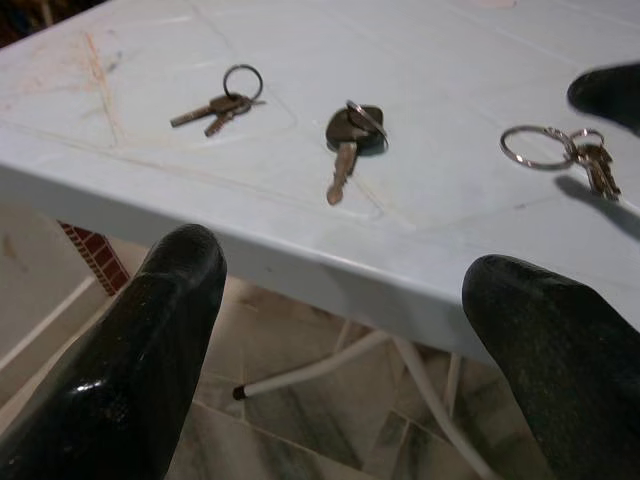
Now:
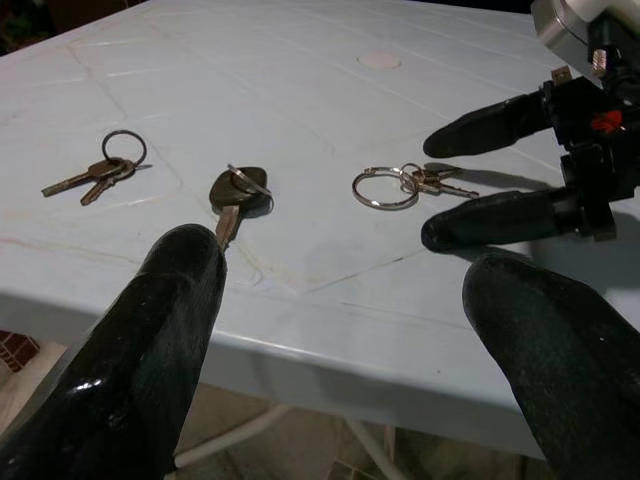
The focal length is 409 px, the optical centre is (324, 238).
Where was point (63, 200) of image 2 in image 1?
[189, 130]
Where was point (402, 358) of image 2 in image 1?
hidden
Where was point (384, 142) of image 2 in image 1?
[499, 88]
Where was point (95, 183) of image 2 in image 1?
[216, 116]
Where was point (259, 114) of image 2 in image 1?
[366, 55]
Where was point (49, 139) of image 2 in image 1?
[170, 74]
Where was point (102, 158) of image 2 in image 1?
[222, 92]
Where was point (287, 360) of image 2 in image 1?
[410, 291]
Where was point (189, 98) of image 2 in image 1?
[295, 38]
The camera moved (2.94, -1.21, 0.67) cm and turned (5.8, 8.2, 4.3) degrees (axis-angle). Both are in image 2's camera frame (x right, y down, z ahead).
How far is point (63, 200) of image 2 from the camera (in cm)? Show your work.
Match in image 1: (189, 130)
Lens distortion: small
Corrected for the turn = (189, 130) rotated by (-5.8, -8.2, -4.3) degrees = (117, 181)
Parallax in x = 117 - 63 = 54 px
Pixels from centre = 117 - 324 = -207 px
Depth = (focal length × move right - pixels from centre × move ahead) / parallax = (409 × 2.94 - (-207) × 0.67) / 54 = (1202.46 - (-138.69)) / 54 = 1341.15 / 54 = 24.8 cm
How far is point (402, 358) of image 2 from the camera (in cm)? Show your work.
Match in image 1: hidden, so can't triangulate
Depth by eye ≈ 16.9 cm
